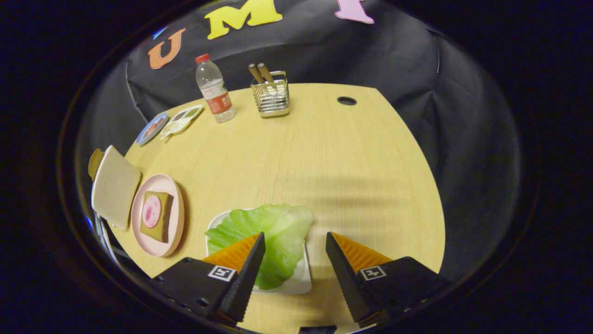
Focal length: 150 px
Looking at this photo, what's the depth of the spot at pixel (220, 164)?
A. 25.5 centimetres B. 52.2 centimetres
A
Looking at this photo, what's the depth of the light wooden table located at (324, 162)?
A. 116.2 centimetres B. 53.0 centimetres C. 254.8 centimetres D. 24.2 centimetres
D
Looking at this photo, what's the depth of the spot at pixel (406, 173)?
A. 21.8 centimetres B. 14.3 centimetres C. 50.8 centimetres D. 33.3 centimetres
A
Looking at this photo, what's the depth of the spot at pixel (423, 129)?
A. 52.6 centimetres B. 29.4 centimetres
A
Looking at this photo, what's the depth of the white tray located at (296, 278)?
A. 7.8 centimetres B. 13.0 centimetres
B
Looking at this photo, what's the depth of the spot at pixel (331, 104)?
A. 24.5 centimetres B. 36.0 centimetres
B
